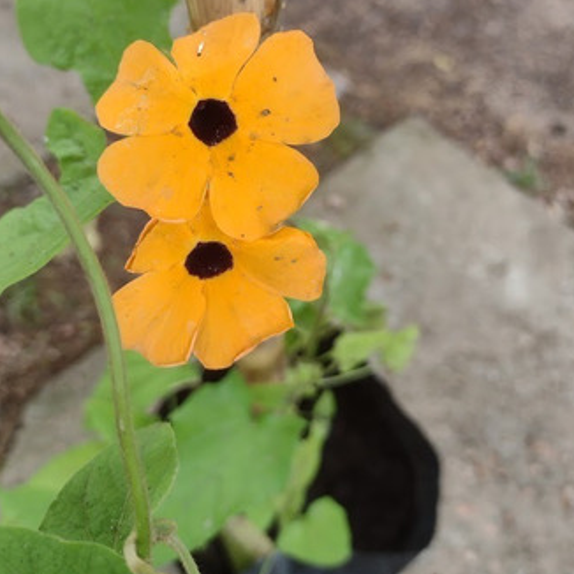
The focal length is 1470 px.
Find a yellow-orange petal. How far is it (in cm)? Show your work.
Position in the image: (286, 92)
Edges: (270, 37), (301, 143)
Span in pixels = sqrt((301 - 270)^2 + (143 - 37)^2) = 110 px
Physical span ≈ 1.8 cm
Distance = focal length * physical span / span in pixels = 1470 * 1.8 / 110 = 24.1 cm
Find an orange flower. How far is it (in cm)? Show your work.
Position in the image: (217, 125)
Edges: (99, 162), (333, 90)
Span in pixels = sqrt((333 - 99)^2 + (162 - 90)^2) = 245 px
Physical span ≈ 4.0 cm
Distance = focal length * physical span / span in pixels = 1470 * 4.0 / 245 = 24.0 cm
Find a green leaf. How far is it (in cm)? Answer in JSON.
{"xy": [85, 0], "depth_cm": 29.6}
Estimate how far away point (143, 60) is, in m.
0.236
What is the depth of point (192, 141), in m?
0.240
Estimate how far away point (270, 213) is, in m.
0.240
